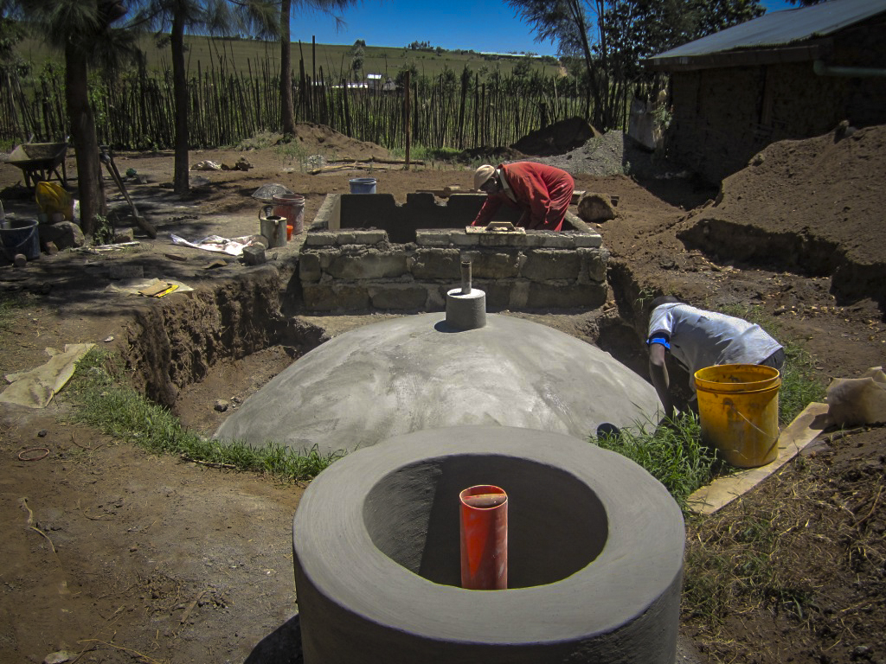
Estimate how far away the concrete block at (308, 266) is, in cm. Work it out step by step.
Edges: (310, 253), (310, 282)
True size ≈ 30.7 cm
Size in pixels = 282 - 253 = 29 px
Focal length ≈ 710 px
Distance from the camera = focal length × true size / size in pixels = 710 × 30.7 / 29 = 751.6 cm
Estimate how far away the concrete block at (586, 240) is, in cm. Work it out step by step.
Edges: (565, 236), (601, 236)
True size ≈ 37.1 cm
Size in pixels = 601 - 565 = 36 px
Distance from the camera = focal length × true size / size in pixels = 710 × 37.1 / 36 = 731.7 cm
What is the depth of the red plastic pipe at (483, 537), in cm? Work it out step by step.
Edges: (483, 484), (483, 590)
True size ≈ 38.8 cm
Size in pixels = 590 - 484 = 106 px
Distance from the camera = focal length × true size / size in pixels = 710 × 38.8 / 106 = 259.9 cm
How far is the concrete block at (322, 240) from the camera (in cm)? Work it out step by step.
Edges: (305, 239), (335, 239)
True size ≈ 30.7 cm
Size in pixels = 335 - 305 = 30 px
Distance from the camera = focal length × true size / size in pixels = 710 × 30.7 / 30 = 726.6 cm
